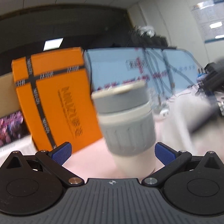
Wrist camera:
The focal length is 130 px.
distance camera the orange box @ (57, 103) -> ~32.3 cm
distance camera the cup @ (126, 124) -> ~16.0 cm
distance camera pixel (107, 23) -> ~302.4 cm
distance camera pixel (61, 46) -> ~308.1 cm
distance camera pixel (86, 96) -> ~37.7 cm
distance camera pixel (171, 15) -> ~189.4 cm
